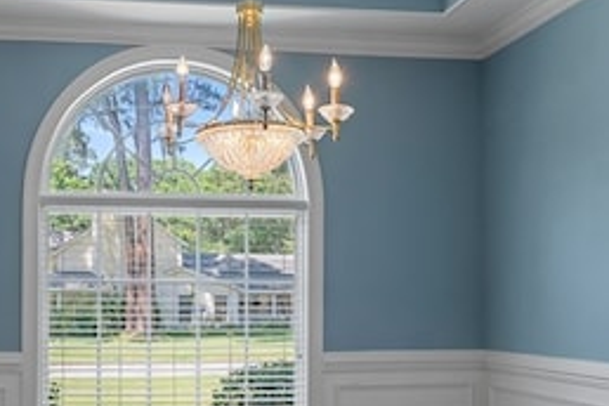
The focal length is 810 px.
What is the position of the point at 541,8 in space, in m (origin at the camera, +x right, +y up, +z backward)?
(1.15, 0.95, -4.40)

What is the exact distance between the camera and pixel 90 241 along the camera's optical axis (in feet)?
14.4

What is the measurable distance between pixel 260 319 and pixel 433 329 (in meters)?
1.02

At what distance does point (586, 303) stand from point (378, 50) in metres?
1.83

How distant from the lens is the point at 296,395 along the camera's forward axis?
4.58 meters

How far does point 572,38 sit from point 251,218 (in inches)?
72.2

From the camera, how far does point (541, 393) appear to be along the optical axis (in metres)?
4.27

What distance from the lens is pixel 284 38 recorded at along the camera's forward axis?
15.3 feet

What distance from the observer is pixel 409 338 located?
475 centimetres

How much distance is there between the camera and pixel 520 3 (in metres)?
4.42

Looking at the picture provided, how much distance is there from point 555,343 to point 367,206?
127 centimetres

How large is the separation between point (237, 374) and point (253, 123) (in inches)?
86.5

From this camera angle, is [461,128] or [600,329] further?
[461,128]

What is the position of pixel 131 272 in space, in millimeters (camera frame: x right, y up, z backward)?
(-972, -388, -4408)

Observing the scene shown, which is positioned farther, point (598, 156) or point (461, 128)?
point (461, 128)

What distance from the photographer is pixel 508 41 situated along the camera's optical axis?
4.77m

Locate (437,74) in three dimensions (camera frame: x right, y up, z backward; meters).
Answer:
(0.75, 0.73, -4.98)

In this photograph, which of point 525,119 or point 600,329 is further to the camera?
point 525,119

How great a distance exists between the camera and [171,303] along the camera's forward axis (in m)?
4.43

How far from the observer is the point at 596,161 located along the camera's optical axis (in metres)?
4.00

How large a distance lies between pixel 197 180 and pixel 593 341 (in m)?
2.20
